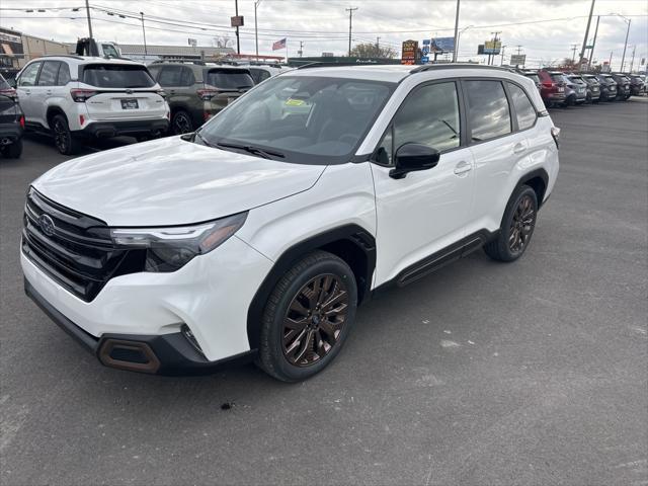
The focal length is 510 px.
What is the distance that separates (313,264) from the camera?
2.83m

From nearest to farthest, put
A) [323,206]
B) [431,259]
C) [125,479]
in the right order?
[125,479] < [323,206] < [431,259]

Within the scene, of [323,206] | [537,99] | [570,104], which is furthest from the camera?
[570,104]

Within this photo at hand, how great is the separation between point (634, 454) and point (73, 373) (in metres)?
3.14

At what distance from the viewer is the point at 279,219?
261cm

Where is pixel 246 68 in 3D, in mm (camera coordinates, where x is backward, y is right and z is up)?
(-12578, -1898, 4280)

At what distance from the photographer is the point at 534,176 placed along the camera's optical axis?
489 cm

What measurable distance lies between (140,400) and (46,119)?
29.4 ft

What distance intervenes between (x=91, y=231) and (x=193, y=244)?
0.53 meters

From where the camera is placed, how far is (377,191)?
3133 millimetres

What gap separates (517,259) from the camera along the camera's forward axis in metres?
5.22

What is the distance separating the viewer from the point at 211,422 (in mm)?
2744

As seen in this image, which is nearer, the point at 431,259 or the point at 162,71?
the point at 431,259

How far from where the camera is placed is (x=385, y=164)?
322cm

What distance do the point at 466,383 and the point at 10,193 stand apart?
6780mm

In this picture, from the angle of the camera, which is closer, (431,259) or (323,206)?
(323,206)

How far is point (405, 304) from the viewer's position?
4.19 meters

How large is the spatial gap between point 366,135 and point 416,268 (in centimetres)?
104

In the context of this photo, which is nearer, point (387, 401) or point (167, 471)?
point (167, 471)

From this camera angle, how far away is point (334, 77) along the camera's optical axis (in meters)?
3.79

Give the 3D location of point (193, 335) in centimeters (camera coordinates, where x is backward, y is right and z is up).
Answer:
(-244, -62, -44)

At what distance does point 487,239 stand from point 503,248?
495 millimetres

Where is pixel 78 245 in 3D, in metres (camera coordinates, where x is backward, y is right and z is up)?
(-2.54, -1.22, -0.01)
